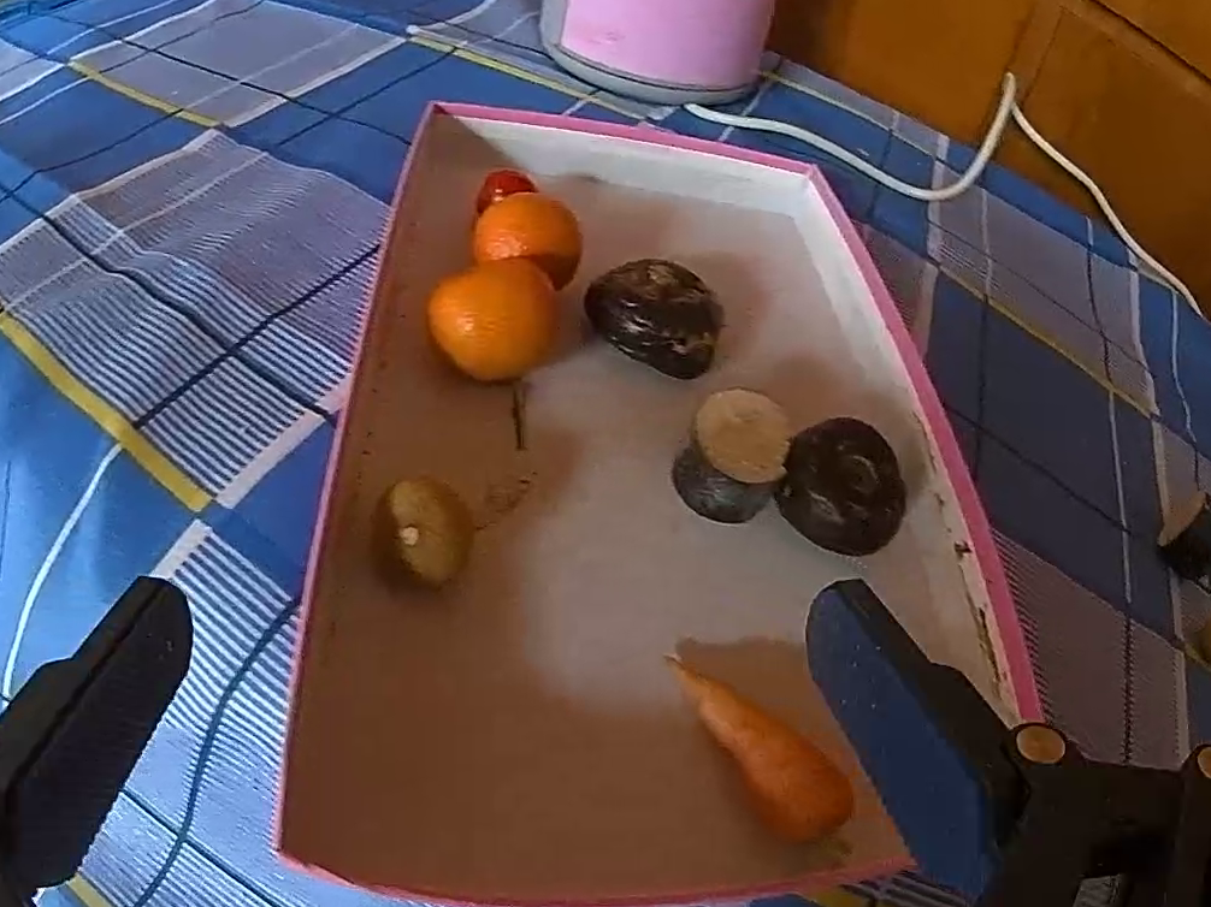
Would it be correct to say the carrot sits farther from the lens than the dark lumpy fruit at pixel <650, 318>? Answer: No.
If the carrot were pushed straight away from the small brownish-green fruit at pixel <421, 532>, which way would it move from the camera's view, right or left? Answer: Right.
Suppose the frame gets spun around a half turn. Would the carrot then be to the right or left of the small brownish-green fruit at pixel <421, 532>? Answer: Left.
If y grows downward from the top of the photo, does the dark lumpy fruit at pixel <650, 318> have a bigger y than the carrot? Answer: No.
